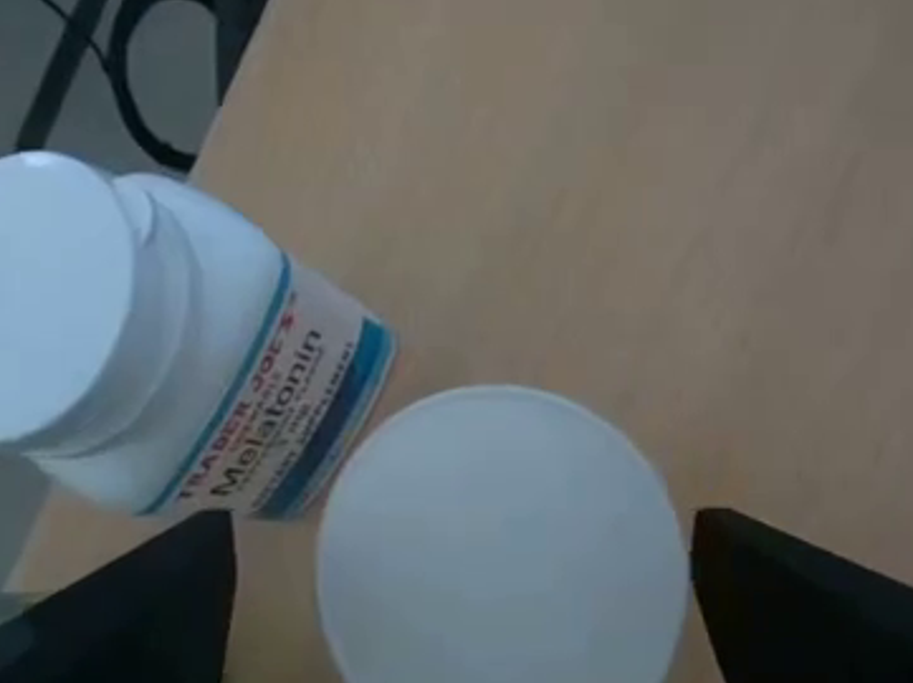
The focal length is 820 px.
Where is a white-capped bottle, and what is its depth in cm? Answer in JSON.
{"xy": [499, 580], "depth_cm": 9.0}
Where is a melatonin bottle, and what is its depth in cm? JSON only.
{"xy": [120, 325], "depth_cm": 9.4}
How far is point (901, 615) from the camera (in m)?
0.073
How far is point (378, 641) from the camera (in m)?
0.093
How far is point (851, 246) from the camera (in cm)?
14.5
